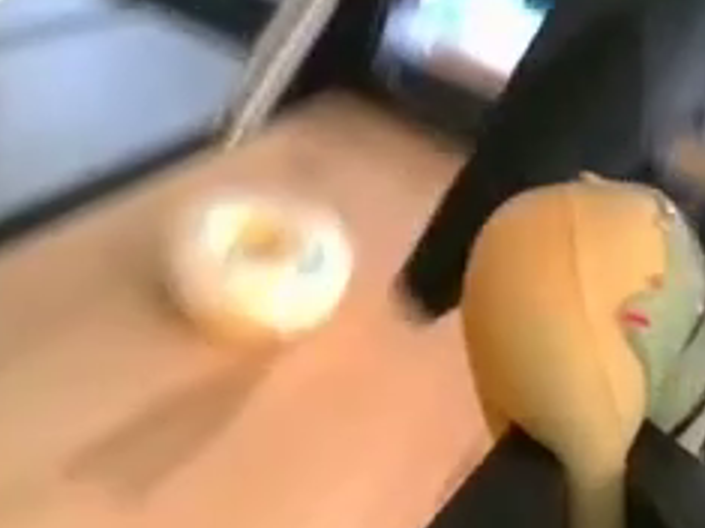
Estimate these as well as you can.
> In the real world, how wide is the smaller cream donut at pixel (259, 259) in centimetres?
7.6 cm
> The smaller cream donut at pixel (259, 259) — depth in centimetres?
40.1 cm
